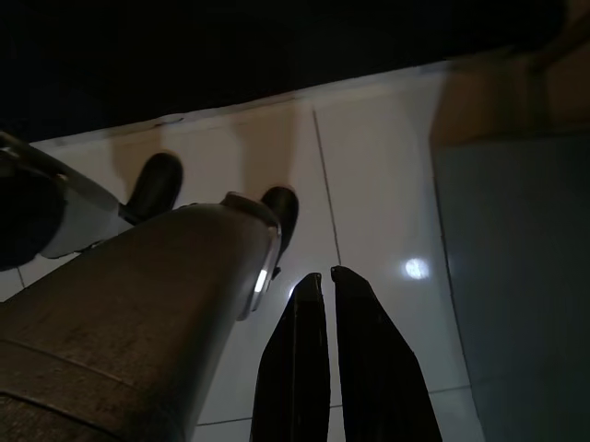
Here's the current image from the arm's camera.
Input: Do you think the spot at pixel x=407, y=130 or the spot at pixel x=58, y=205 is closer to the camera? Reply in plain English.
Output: Comparing the spot at pixel x=407, y=130 with the spot at pixel x=58, y=205, the nearer to the camera is the spot at pixel x=58, y=205.
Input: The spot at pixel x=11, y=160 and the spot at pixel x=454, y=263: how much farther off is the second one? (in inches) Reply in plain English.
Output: Subtracting the depth of the spot at pixel x=11, y=160 from that of the spot at pixel x=454, y=263 gives 11.4 inches.
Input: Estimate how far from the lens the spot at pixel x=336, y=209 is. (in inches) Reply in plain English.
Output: The spot at pixel x=336, y=209 lies at roughly 24.6 inches from the camera.
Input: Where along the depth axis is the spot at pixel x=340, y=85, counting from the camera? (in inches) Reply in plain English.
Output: Measured from the camera, the spot at pixel x=340, y=85 is 23.9 inches away.
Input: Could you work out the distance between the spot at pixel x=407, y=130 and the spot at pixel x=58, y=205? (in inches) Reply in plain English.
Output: Going straight from the spot at pixel x=407, y=130 to the spot at pixel x=58, y=205 covers 19.6 inches.
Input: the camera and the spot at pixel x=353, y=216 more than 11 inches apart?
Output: yes
